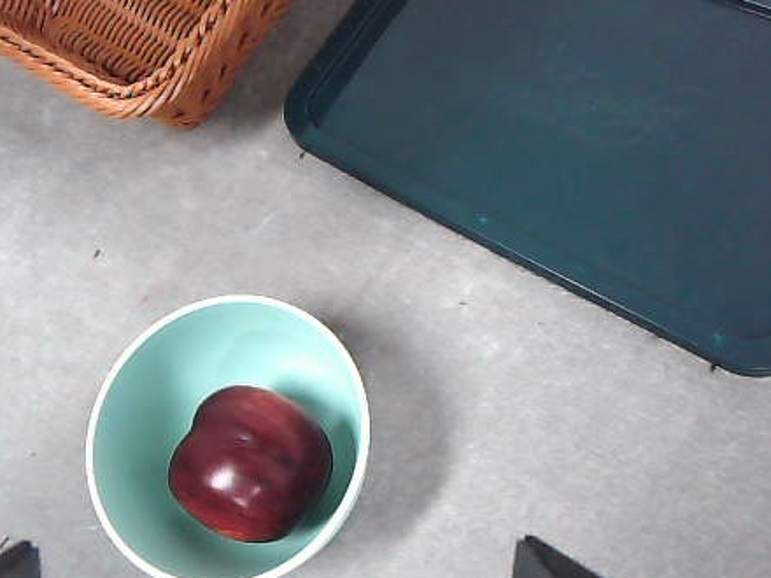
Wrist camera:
If you counted objects on each side of the photo's vertical midline, which side's count, left or right, would leave out the dark tray near [603, 116]? Left
If I flick the teal bowl near [221, 342] sideways toward whichever left-or-right border of the image is farthest, does it go right or left? Right
Suppose the teal bowl near [221, 342] gets bumped leftward in the photo. Does that move it toward the centre? No
